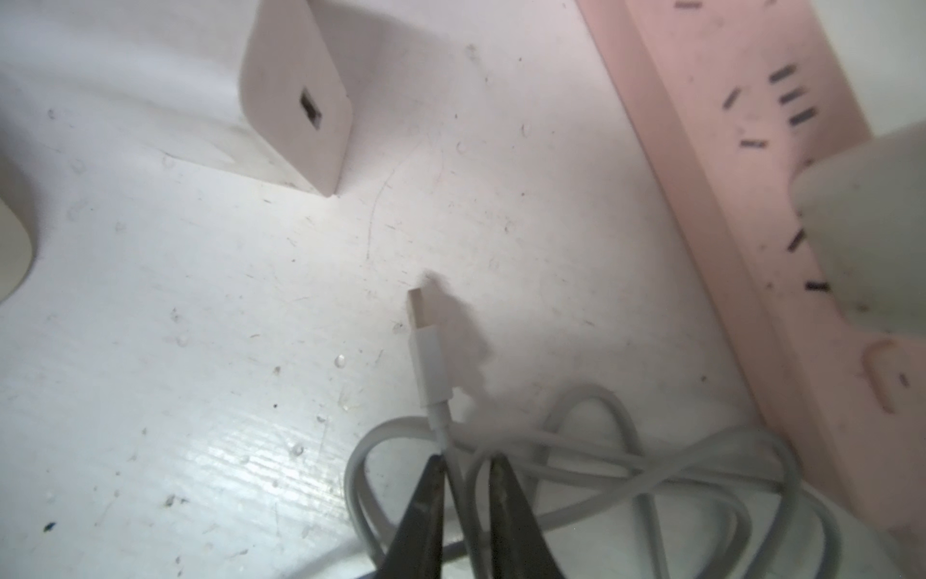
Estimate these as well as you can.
What do the fingertips have to move, sideways, up/down and forward/back, to reach the plain white charger block at column 217, row 79?
Looks like 0.045 m to the left, 0.093 m up and 0.004 m forward.

